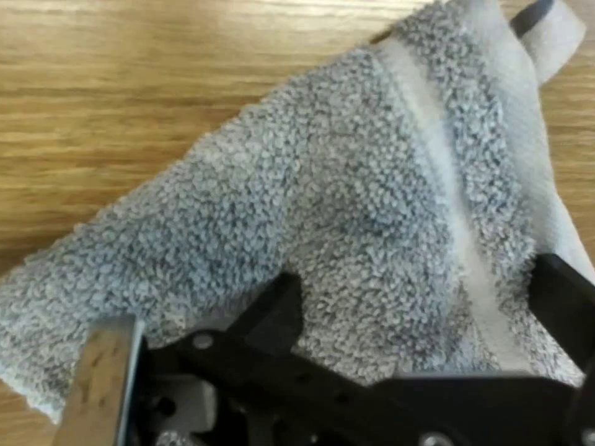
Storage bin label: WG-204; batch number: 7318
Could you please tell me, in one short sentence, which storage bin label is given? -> The storage bin label is WG-204.
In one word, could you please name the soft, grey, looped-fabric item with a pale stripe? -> Towel
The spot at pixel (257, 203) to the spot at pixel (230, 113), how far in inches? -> 1.2 inches
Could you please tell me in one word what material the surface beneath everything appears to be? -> Wood
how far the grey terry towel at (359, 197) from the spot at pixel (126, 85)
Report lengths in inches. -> 2.9 inches
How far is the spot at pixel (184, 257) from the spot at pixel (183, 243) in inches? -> 0.2 inches
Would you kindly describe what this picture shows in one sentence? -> A grey terry towel with a pale woven stripe lies on a brown wood-grain surface, with parts of a black gripper visible along the bottom of the view.
